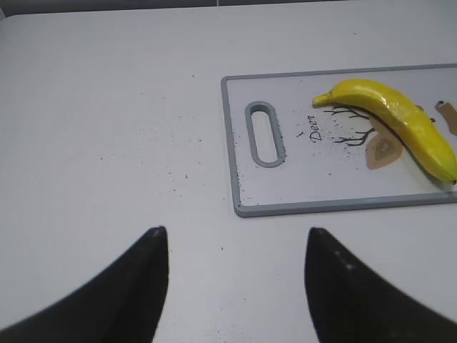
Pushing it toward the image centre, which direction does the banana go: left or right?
left
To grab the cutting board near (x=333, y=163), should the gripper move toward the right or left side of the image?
right
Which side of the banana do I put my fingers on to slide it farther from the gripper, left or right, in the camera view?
left
